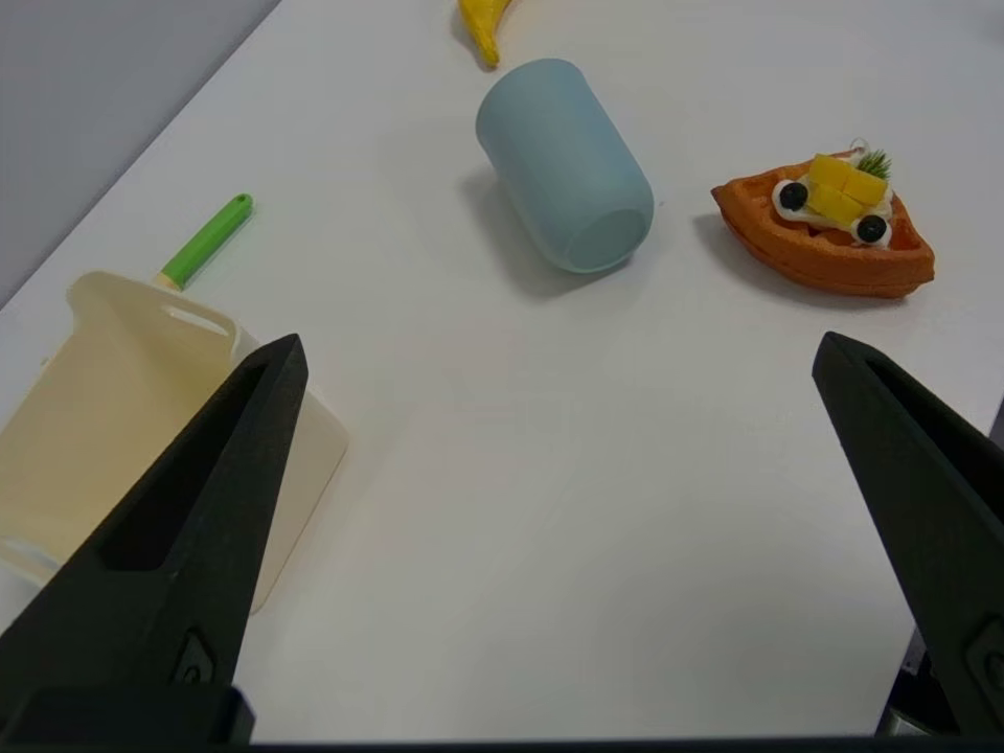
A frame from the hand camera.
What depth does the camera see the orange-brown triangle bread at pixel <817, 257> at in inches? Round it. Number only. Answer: 13
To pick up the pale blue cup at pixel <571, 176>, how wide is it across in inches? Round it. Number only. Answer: 3
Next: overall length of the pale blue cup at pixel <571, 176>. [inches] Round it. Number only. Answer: 5
